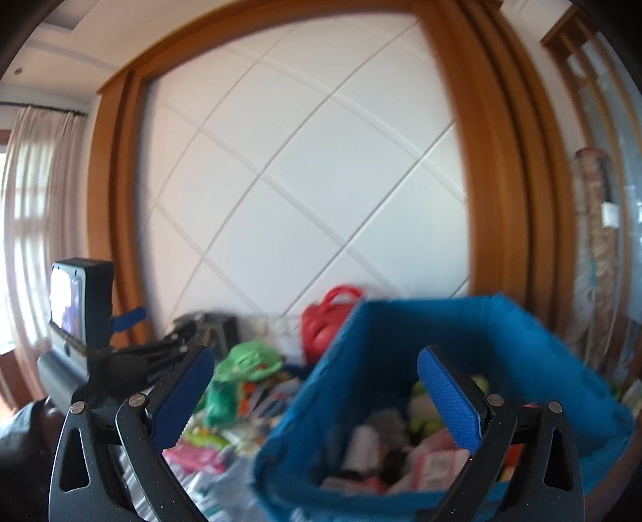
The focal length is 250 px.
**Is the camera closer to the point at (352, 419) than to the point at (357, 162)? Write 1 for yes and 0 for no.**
1

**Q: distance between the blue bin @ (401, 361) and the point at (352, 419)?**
Approximately 27.9 centimeters

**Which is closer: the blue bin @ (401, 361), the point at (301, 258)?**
The blue bin @ (401, 361)

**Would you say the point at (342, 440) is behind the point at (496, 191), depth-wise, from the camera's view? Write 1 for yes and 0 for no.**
0

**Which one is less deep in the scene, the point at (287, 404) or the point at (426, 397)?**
The point at (426, 397)

